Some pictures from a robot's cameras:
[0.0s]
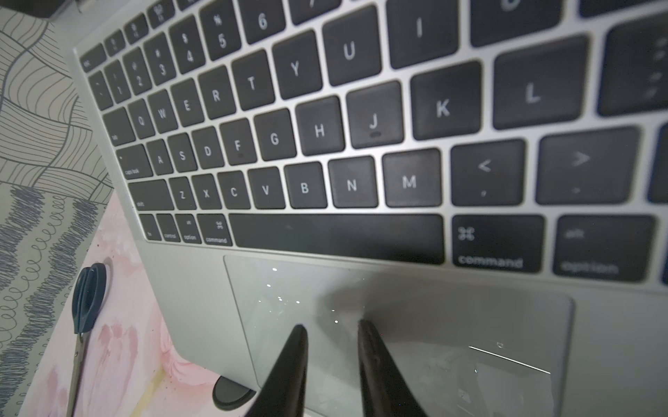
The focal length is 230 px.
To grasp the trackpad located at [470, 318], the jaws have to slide right.
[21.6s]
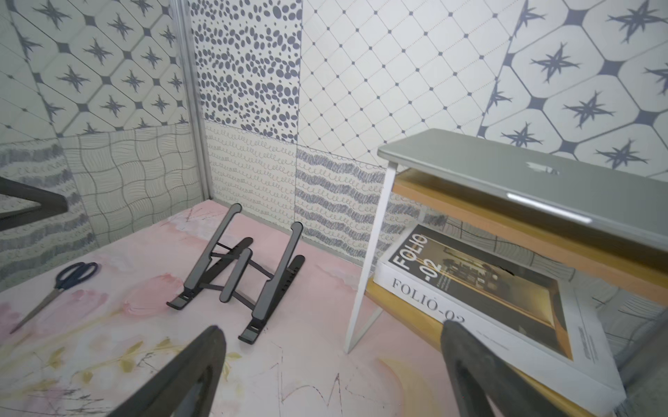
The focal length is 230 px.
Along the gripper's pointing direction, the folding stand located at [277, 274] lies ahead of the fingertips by 31.7 cm.
